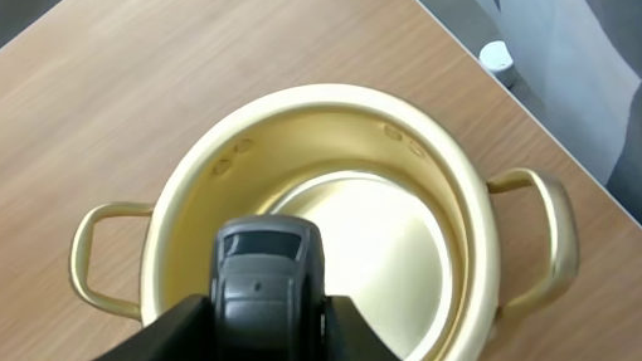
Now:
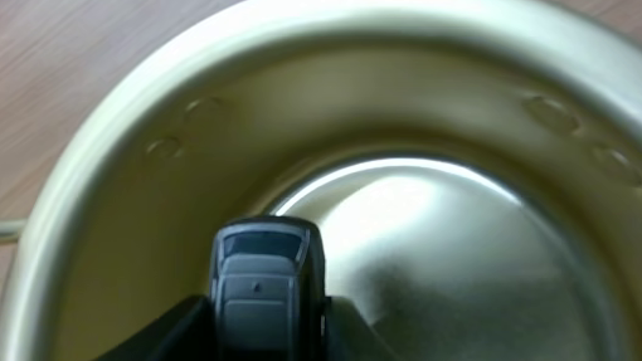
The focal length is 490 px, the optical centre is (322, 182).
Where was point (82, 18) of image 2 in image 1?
[148, 117]
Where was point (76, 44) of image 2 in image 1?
[145, 133]
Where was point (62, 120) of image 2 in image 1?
[136, 179]
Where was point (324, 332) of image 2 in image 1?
on the gripper
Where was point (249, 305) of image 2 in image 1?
moved
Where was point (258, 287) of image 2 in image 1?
moved
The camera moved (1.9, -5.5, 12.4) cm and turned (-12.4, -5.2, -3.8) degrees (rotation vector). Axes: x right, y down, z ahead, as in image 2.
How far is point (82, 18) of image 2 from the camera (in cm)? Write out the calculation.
In image 1: (148, 117)
Lens distortion: small
Without the rotation = (148, 117) rotated by (12.4, 5.2, 3.8) degrees = (197, -3)
Parallax in x = 197 - 82 = 115 px
Pixels from centre = 197 - 322 = -125 px
Depth = (focal length * move right - pixels from centre * move ahead) / parallax = (490 * 1.9 - (-125) * 12.4) / 115 = (931 - (-1550)) / 115 = 2481 / 115 = 21.6 cm
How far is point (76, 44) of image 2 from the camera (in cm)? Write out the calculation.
In image 1: (145, 133)
Lens distortion: small
Without the rotation = (145, 133) rotated by (12.4, 5.2, 3.8) degrees = (194, 14)
Parallax in x = 194 - 76 = 118 px
Pixels from centre = 194 - 322 = -128 px
Depth = (focal length * move right - pixels from centre * move ahead) / parallax = (490 * 1.9 - (-128) * 12.4) / 118 = (931 - (-1587.2)) / 118 = 2518.2 / 118 = 21.3 cm
